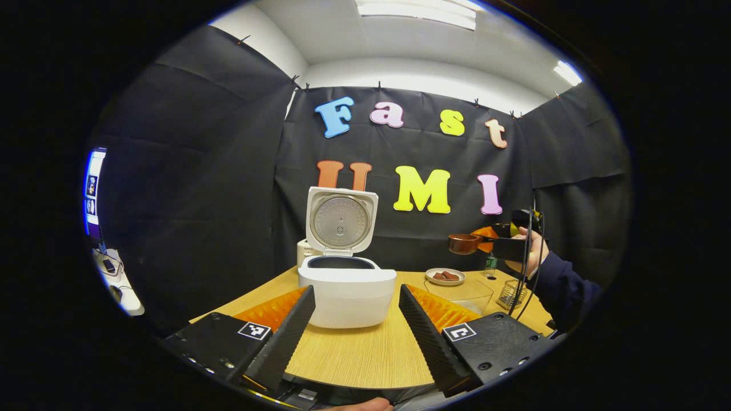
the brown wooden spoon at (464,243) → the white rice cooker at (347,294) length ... 28 cm
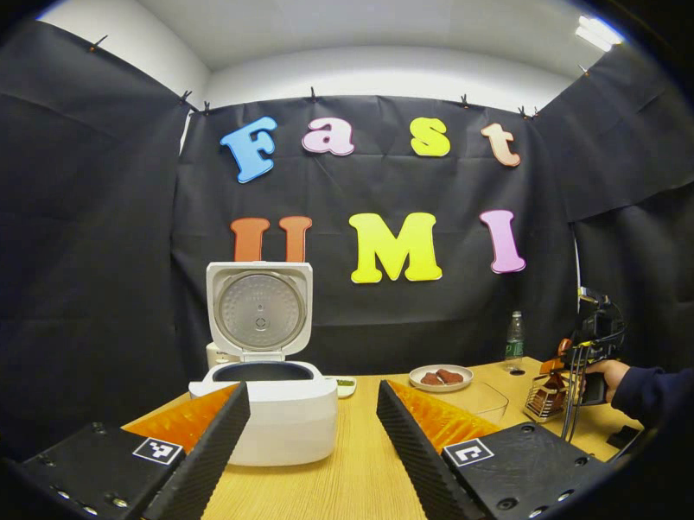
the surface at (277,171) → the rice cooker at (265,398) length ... 100 cm
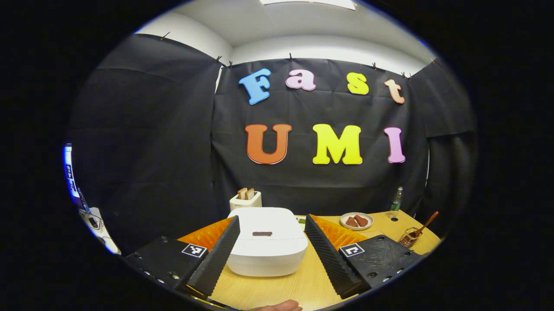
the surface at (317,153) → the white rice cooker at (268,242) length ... 72 cm
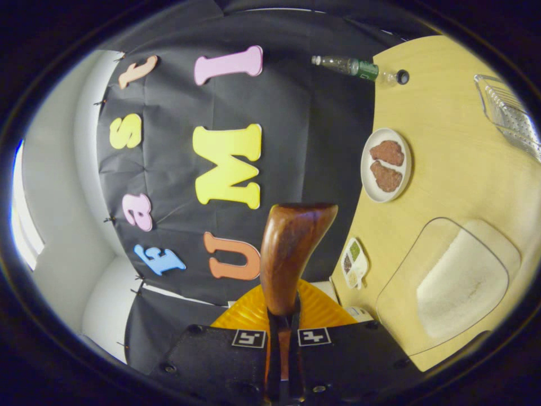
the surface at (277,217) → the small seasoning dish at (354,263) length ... 62 cm
